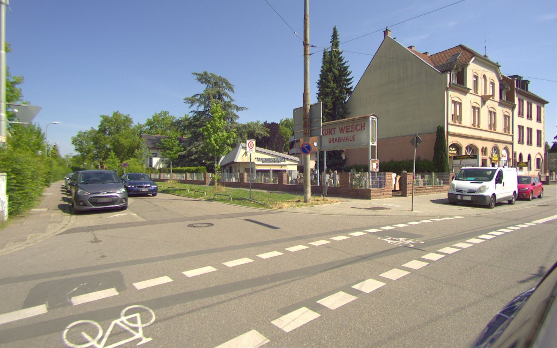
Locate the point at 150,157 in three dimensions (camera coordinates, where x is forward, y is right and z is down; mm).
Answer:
(65993, -28338, -3032)

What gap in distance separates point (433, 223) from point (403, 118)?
953 inches

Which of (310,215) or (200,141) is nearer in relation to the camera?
(310,215)

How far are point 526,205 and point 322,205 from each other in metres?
10.9

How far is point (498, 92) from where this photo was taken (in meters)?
32.5

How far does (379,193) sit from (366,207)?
4054 millimetres

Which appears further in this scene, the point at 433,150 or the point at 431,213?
the point at 433,150

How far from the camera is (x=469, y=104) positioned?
2871 centimetres

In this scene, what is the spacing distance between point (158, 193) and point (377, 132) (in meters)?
23.6

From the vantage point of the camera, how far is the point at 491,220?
369 inches

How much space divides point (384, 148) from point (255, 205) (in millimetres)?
23213

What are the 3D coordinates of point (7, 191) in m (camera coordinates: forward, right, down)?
(10.34, -9.60, 0.71)

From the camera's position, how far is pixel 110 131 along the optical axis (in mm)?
79705

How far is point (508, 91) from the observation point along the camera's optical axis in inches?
1395

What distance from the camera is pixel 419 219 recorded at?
9.22 metres

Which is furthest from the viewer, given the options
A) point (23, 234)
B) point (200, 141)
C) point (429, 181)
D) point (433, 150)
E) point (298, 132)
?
point (298, 132)

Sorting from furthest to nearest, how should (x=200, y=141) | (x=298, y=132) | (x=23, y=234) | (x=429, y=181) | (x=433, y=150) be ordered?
(x=298, y=132) → (x=433, y=150) → (x=429, y=181) → (x=200, y=141) → (x=23, y=234)

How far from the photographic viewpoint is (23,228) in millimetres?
7497

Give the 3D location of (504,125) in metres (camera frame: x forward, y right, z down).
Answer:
(33.50, 26.77, -5.06)

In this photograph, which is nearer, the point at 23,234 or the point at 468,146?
the point at 23,234

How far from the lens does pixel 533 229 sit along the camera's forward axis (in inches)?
302

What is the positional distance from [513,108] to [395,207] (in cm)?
3364

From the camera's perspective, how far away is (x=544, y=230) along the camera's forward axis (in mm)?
7595
